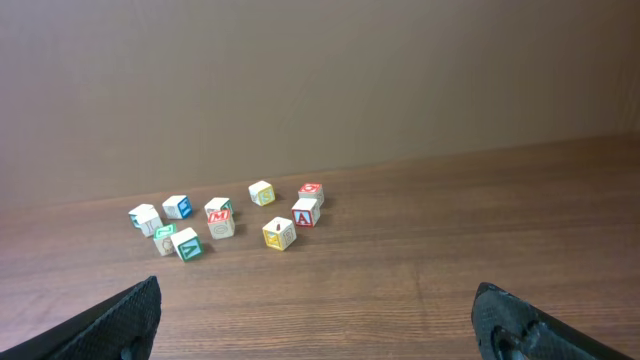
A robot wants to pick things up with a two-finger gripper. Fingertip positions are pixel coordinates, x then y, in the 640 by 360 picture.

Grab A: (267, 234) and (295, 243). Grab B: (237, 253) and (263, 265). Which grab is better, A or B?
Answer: A

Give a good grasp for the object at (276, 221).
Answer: [[257, 247], [303, 230]]

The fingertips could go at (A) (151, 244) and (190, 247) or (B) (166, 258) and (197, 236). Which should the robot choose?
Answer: B

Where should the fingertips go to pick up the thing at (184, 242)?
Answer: [[152, 250], [207, 247]]

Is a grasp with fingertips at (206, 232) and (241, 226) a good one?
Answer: Yes

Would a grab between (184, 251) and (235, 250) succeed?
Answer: No

